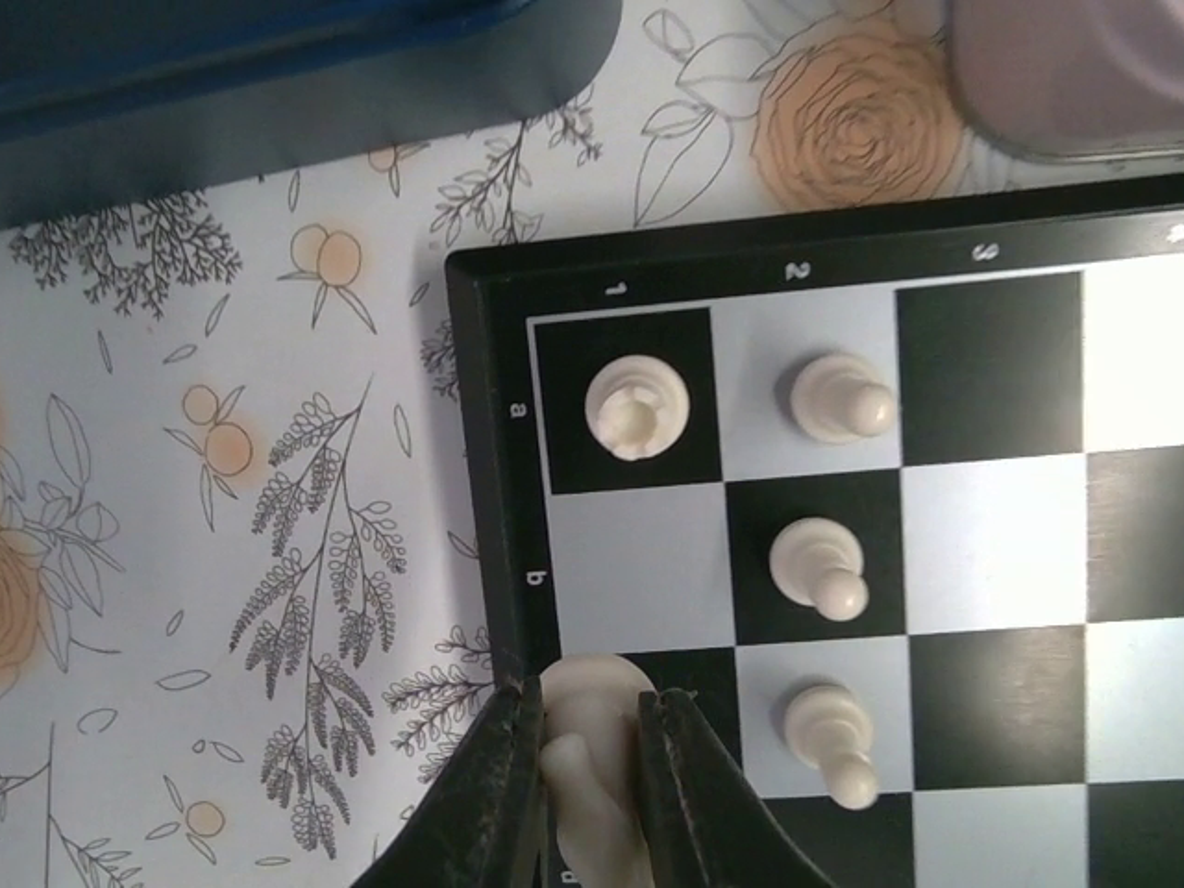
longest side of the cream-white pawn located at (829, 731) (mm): 21
